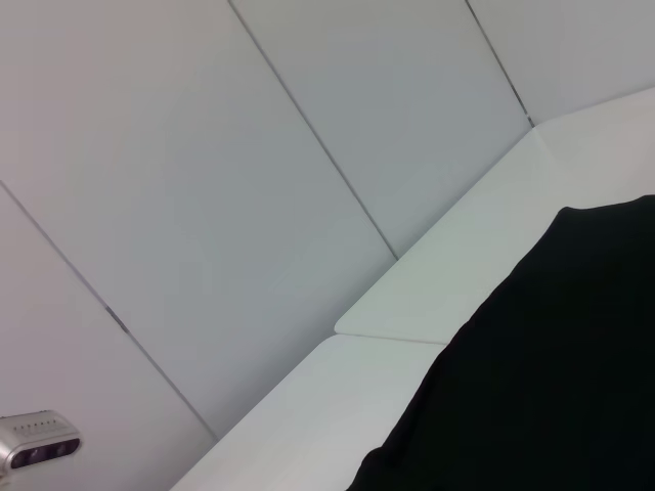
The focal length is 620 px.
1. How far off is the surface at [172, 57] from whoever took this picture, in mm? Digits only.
859
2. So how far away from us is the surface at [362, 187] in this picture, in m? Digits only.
1.004
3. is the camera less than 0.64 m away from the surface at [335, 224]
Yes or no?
no
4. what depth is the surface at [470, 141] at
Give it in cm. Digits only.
111.1
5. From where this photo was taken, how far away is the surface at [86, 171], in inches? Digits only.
32.0
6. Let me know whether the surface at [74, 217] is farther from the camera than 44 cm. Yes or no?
yes
